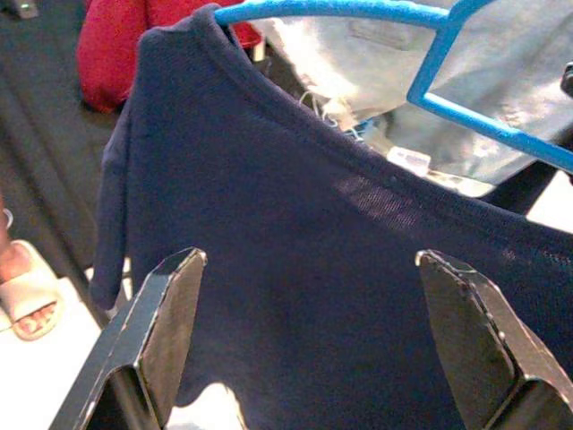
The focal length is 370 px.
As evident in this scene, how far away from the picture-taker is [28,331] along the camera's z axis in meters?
0.798

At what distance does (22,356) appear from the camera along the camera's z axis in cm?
76.6

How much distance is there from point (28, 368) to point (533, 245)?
94.9 cm

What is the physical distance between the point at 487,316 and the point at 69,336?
94.3 centimetres

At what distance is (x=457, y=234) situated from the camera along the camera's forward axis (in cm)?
13.6

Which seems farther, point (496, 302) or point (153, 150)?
point (153, 150)

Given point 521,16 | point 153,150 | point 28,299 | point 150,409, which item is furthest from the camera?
point 28,299

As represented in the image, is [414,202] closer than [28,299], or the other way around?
[414,202]

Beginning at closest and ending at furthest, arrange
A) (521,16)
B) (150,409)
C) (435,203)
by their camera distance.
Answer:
(150,409) → (435,203) → (521,16)

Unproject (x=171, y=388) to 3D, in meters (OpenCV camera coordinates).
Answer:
(-0.026, 0.038, 0.078)

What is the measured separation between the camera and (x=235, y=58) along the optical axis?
0.180 m

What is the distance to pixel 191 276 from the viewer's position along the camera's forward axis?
0.306 ft

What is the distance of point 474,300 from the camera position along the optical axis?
0.255ft

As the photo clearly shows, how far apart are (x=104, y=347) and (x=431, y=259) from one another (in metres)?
0.080

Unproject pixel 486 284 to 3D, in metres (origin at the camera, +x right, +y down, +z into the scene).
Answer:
(0.043, 0.016, 0.081)

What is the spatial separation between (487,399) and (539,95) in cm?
38.5

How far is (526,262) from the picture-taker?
0.134 meters

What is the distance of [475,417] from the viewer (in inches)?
3.02

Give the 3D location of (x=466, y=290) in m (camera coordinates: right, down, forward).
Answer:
(0.039, 0.018, 0.081)

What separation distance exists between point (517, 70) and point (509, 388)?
37.8 cm

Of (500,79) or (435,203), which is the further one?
(500,79)

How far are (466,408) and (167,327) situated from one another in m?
0.068

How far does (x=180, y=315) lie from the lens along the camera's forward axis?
0.084m
